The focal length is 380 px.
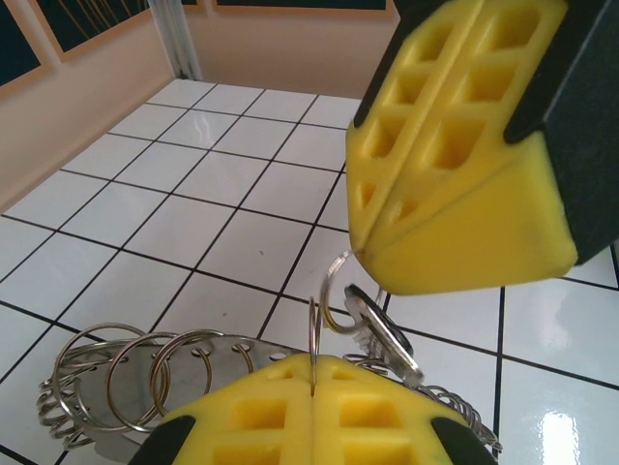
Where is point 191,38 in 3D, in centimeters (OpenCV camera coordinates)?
(-23.1, -38.8, 75.2)

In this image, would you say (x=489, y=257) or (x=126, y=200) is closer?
(x=489, y=257)

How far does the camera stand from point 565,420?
0.277 m

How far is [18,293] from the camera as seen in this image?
40.0 cm

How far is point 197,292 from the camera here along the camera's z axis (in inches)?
15.10

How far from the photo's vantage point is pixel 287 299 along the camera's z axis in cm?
37.0

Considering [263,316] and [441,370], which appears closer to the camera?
[441,370]

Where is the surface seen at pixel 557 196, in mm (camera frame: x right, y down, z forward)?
(43, -7, 65)

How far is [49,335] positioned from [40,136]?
34.8 centimetres

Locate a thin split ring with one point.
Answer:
(311, 330)

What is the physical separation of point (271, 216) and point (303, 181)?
0.235 ft

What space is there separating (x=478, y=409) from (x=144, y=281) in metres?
0.330

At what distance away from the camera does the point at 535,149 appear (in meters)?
0.060

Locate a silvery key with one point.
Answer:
(387, 341)

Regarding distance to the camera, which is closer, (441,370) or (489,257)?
(489,257)

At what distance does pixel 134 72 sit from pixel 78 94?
0.428 ft

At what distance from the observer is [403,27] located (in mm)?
99

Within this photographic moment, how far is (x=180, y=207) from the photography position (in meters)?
0.474

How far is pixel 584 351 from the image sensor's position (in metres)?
0.312
